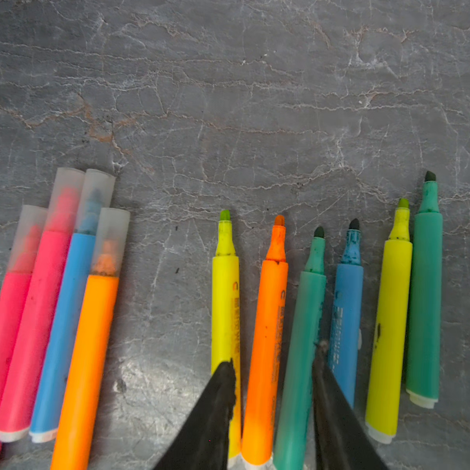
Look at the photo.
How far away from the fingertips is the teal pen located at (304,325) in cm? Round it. 5 centimetres
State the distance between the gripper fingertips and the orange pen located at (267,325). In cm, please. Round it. 5 centimetres
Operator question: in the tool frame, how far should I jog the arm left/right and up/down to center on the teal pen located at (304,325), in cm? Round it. 2 centimetres right, 2 centimetres down
